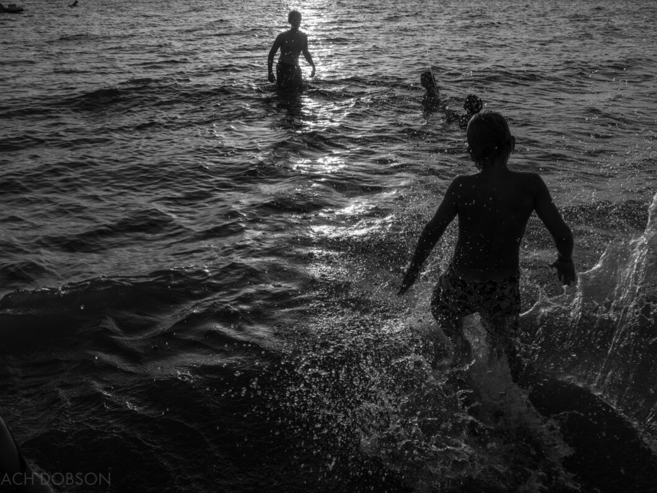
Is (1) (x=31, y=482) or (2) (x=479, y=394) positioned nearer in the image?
(1) (x=31, y=482)

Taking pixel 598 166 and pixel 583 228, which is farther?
pixel 598 166

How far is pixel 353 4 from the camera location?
37761mm

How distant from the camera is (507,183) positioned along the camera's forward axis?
388cm

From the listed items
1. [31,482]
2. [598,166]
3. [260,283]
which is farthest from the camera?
[598,166]

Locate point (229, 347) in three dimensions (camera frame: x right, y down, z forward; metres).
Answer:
(-0.90, 0.91, 5.19)

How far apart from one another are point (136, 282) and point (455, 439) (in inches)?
150

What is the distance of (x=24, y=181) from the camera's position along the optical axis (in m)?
9.13

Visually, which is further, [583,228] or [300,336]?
[583,228]

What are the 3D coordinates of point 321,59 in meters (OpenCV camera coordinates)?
(-0.23, -6.27, 19.13)

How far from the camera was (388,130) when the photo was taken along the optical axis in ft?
39.1

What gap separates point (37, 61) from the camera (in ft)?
57.4

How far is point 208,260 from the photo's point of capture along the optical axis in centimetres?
675

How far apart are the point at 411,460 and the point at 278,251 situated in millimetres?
3542

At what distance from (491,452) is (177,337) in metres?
2.98

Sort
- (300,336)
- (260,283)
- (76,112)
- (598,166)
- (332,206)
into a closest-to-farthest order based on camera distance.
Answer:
(300,336)
(260,283)
(332,206)
(598,166)
(76,112)

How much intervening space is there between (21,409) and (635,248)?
6400mm

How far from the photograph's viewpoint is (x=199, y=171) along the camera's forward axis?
382 inches

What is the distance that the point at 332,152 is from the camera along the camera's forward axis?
1059cm

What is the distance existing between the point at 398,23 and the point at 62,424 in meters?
27.9

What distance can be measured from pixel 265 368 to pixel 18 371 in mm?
2108

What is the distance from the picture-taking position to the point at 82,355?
5103 millimetres

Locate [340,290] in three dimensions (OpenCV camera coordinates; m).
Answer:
(0.12, 0.46, 5.97)
